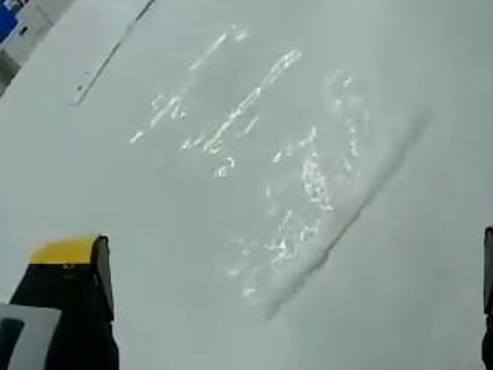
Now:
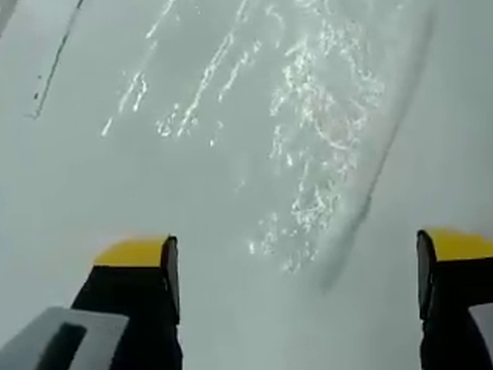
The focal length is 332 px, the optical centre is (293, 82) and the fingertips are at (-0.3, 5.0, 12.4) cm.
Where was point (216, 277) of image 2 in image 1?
[186, 286]
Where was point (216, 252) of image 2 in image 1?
[193, 266]
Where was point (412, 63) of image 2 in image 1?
[397, 151]
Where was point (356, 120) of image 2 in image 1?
[337, 186]
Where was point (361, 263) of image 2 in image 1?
[306, 304]
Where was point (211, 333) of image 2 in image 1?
[163, 338]
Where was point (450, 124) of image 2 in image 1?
[413, 209]
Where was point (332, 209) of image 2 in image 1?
[293, 255]
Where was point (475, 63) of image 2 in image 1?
[452, 163]
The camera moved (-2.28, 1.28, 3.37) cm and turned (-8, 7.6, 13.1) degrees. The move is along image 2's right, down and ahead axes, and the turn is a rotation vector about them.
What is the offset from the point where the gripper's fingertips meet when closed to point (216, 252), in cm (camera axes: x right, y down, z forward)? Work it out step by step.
In image 1: (193, 266)
Lens distortion: large, but it mostly cancels out here
Corrected for the turn = (193, 266) rotated by (8, -7.6, -13.1) degrees = (191, 237)
Shift in x = 191 - 216 = -25 px
Pixels from centre = 191 - 293 = -102 px
Depth = (focal length * move right - pixels from centre * move ahead) / shift = (332 * (-2.28) - (-102) * 3.37) / (-25) = (-756.96 - (-343.74)) / (-25) = -413.22 / (-25) = 16.5 cm
Right of the camera ~ -4.4 cm
Down from the camera ~ 9.5 cm
Offset = (right, down, depth) - fingertips = (-4.4, 9.5, 16.5) - (-0.3, 5.0, 12.4) = (-4.1, 4.5, 4.1) cm
Is that point where the fingertips would close? no
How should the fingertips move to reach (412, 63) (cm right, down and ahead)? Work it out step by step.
In image 1: (397, 151)
Lens distortion: small
Corrected for the turn = (397, 151) rotated by (8, -7.6, -13.1) degrees = (357, 83)
Shift in x = 357 - 412 = -55 px
Pixels from centre = 357 - 293 = 64 px
Depth = (focal length * move right - pixels from centre * move ahead) / shift = (332 * (-2.28) - 64 * 3.37) / (-55) = (-756.96 - 215.68) / (-55) = -972.64 / (-55) = 17.7 cm
Right of the camera ~ 6.7 cm
Down from the camera ~ -1.1 cm
Offset = (right, down, depth) - fingertips = (6.7, -1.1, 17.7) - (-0.3, 5.0, 12.4) = (7.0, -6.1, 5.3) cm
Is that point where the fingertips would close? no
